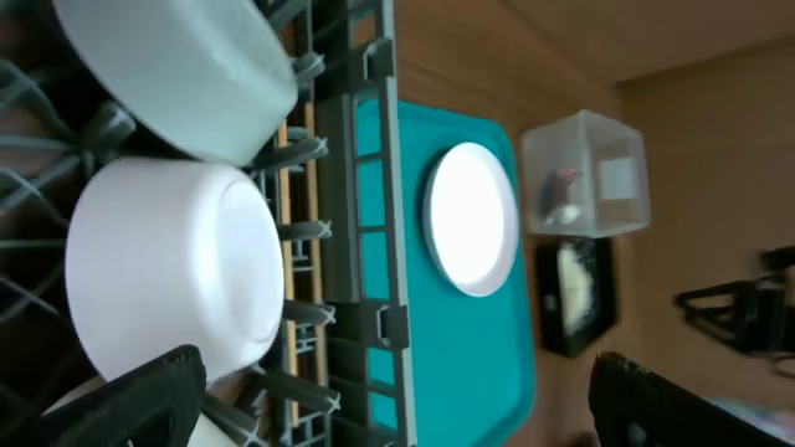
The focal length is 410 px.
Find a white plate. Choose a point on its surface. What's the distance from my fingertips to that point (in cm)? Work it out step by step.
Where the fingertips would meet: pixel (394, 367), depth ≈ 9.5 cm
White plate: pixel (470, 221), depth ≈ 50.0 cm
Forward = object depth - fingertip depth = 50.0 - 9.5 = 40.5 cm
Right of the fingertips ≈ 8.9 cm
Down from the fingertips ≈ -3.8 cm
Straight-line distance = sqrt(forward^2 + right^2 + down^2) = sqrt(40.5^2 + 8.9^2 + (-3.8)^2) = 41.6 cm
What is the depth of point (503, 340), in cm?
55.3
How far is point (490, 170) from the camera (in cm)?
53.0
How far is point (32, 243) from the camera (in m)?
0.203
